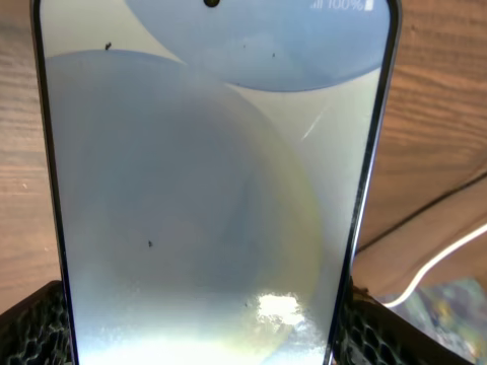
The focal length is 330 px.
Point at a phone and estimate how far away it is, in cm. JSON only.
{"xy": [212, 96], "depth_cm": 7.2}
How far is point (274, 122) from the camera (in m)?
0.073
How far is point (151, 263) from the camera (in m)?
0.084
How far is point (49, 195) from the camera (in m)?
0.182
